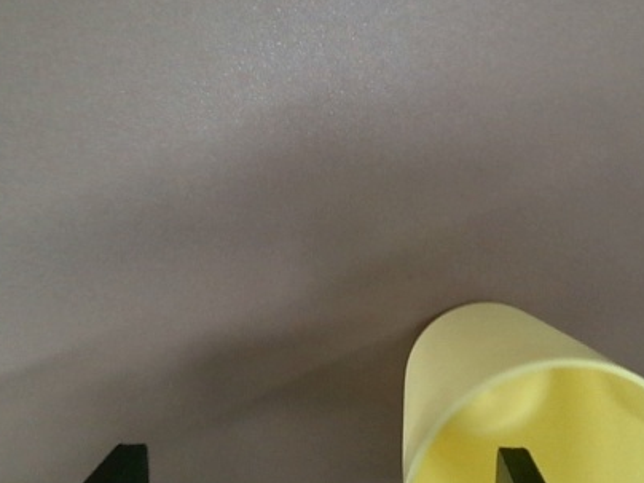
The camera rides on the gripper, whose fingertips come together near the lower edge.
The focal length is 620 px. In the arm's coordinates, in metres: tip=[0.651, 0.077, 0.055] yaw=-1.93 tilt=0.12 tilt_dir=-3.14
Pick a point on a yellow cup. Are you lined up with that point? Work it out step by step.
Yellow cup: pixel (494, 380)
Going straight down, the gripper lands at: (328, 359)
Offset right in the image ≈ 0.043 m
Offset up in the image ≈ 0.025 m, ignoring height (the point only appears below the landing spot because of the viewpoint)
Image right, in the arm's axes = (cos(yaw), sin(yaw)) = (cos(-1.93), sin(-1.93)) = (-0.352, -0.936)
Image up, in the arm's axes = (-sin(yaw), cos(yaw)) = (0.936, -0.352)
Move = offset right × image right + offset up × image up = 0.043 × (-0.352, -0.936) + 0.025 × (0.936, -0.352) = (0.008, -0.049) m
New position = tip + move = (0.651, 0.077) + (0.008, -0.049) = (0.659, 0.028) m
Length of the move = √(0.008² + (-0.049)²) = 0.050 m
Lined up (within 0.02 m)? 0.050 ≥ 0.02, so no
